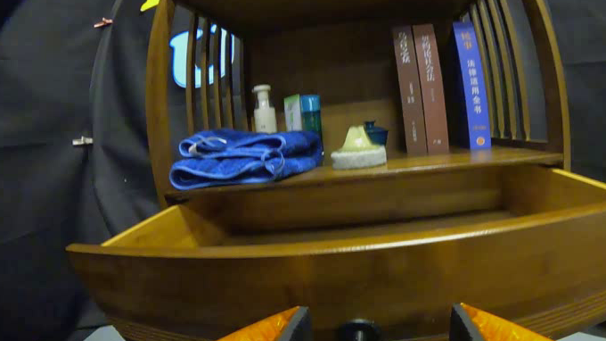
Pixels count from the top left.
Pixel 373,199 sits 41 centimetres from the camera.
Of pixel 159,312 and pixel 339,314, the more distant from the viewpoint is pixel 159,312.
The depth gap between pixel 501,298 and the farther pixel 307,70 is 53 centimetres.
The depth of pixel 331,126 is 65 centimetres.
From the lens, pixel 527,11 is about 25 centimetres away.
